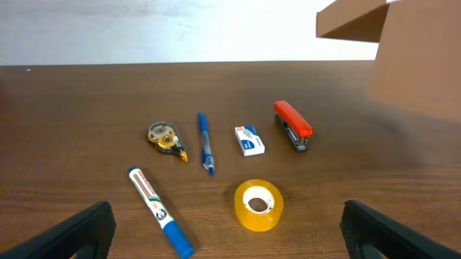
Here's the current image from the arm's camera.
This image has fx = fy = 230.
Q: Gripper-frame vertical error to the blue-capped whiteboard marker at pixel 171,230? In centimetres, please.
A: down 12.4cm
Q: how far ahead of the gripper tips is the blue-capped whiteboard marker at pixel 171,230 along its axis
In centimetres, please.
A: 9.7cm
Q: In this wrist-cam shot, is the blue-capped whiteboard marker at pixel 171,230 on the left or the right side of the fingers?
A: left
